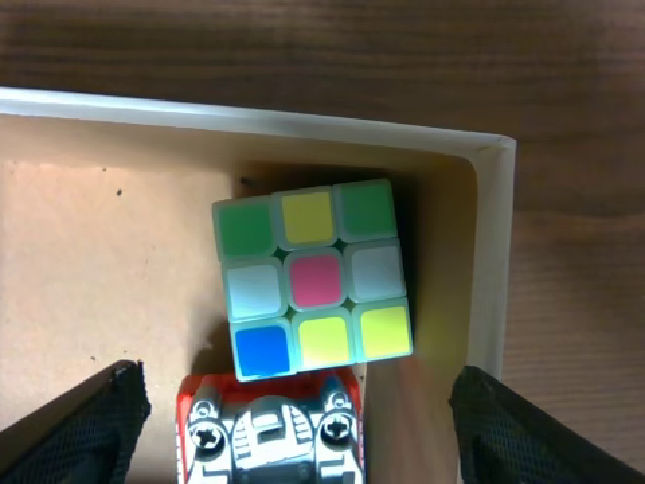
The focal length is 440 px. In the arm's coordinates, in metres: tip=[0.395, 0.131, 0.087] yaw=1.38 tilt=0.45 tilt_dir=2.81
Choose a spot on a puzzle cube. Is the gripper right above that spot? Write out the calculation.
Puzzle cube: pixel (315, 289)
Spot straight below the gripper: (285, 356)
Offset right in the image ≈ 0.008 m
Offset up in the image ≈ 0.020 m
Image right, in the arm's axes = (cos(yaw), sin(yaw)) = (cos(1.38), sin(1.38)) = (0.190, 0.982)
Image up, in the arm's axes = (-sin(yaw), cos(yaw)) = (-0.982, 0.190)
Move = offset right × image right + offset up × image up = 0.008 × (0.190, 0.982) + 0.020 × (-0.982, 0.190) = (-0.018, 0.012) m
New position = tip + move = (0.395, 0.131) + (-0.018, 0.012) = (0.377, 0.143) m
Length of the move = √((-0.018)² + 0.012²) = 0.022 m
Lined up (within 0.02 m)? 0.022 ≥ 0.02, so no
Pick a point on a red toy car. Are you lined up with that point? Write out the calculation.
Red toy car: pixel (270, 432)
Spot straight below the gripper: (285, 356)
Offset right in the image ≈ -0.004 m
Offset up in the image ≈ -0.024 m
Image right, in the arm's axes = (cos(yaw), sin(yaw)) = (cos(1.38), sin(1.38)) = (0.190, 0.982)
Image up, in the arm's axes = (-sin(yaw), cos(yaw)) = (-0.982, 0.190)
Move = offset right × image right + offset up × image up = -0.004 × (0.190, 0.982) + (-0.024) × (-0.982, 0.190) = (0.023, -0.008) m
New position = tip + move = (0.395, 0.131) + (0.023, -0.008) = (0.418, 0.123) m
Length of the move = √(0.023² + (-0.008)²) = 0.024 m
Lined up (within 0.02 m)? 0.024 ≥ 0.02, so no
